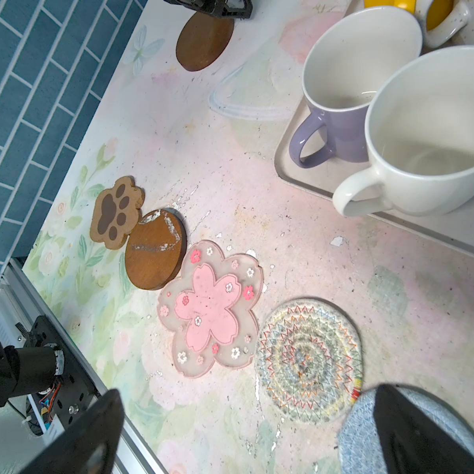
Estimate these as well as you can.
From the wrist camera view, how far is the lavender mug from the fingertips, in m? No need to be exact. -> 0.28 m
